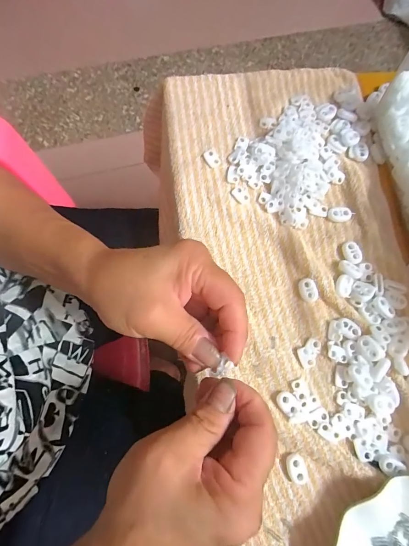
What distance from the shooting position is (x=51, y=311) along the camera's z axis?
0.294 m

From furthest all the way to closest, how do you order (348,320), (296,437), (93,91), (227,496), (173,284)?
(93,91) > (348,320) > (296,437) > (173,284) > (227,496)

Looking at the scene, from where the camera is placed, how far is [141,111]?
92.1cm

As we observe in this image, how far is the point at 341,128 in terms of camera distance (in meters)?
0.327

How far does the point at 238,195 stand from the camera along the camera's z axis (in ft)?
0.995

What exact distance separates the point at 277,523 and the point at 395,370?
0.160 meters

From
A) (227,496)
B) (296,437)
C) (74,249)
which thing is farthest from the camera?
(296,437)

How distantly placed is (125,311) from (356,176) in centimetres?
27.1

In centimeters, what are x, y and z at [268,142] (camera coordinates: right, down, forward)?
(6.5, -13.2, 30.9)

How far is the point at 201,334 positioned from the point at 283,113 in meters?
0.264

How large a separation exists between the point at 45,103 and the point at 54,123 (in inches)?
3.03

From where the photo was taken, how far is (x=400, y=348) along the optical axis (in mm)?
268

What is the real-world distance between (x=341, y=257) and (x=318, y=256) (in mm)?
22

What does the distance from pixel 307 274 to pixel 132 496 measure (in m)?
0.221

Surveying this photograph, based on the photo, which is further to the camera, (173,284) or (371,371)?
(371,371)

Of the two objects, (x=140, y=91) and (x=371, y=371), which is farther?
(x=140, y=91)

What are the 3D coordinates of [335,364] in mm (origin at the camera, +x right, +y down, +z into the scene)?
(117, 82, 274)

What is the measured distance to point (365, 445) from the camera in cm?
25.5

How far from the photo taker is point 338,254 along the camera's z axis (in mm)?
298

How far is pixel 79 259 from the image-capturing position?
7.78 inches

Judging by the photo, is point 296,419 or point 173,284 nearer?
point 173,284

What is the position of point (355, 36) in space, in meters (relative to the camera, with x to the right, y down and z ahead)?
(0.536, -0.839, 1.085)

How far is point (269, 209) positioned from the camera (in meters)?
0.302
